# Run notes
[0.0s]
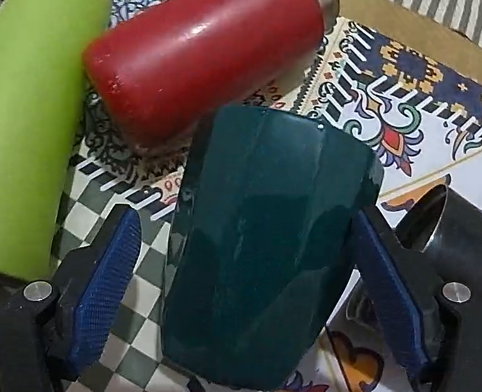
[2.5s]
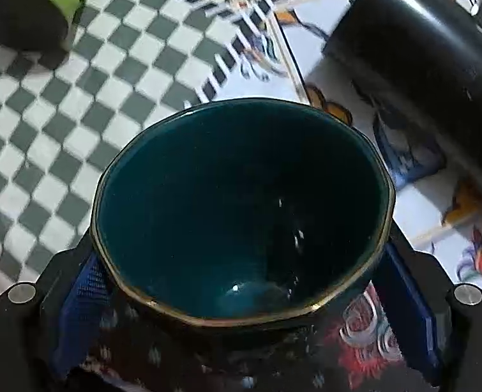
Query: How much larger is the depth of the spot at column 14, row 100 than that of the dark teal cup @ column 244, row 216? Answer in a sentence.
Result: My estimate is 4.4 cm.
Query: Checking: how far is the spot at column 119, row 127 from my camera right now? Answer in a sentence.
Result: I'd say 18.1 cm.
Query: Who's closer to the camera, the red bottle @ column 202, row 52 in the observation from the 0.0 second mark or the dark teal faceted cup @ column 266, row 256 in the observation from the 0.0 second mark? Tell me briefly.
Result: The dark teal faceted cup, it seems.
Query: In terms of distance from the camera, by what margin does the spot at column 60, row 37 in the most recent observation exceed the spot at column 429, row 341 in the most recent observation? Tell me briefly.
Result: Just about 9.9 cm.
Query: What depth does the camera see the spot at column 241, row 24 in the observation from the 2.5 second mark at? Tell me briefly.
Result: Around 19.6 cm.
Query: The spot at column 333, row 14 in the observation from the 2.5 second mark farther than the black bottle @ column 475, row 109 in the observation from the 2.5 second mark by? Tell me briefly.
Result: About 6.2 cm further away.
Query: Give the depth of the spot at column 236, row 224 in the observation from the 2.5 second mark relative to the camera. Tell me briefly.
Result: 13.8 cm or so.
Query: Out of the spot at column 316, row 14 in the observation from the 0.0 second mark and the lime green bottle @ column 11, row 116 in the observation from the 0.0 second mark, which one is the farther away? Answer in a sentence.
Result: The spot at column 316, row 14 in the observation from the 0.0 second mark lies farther out.
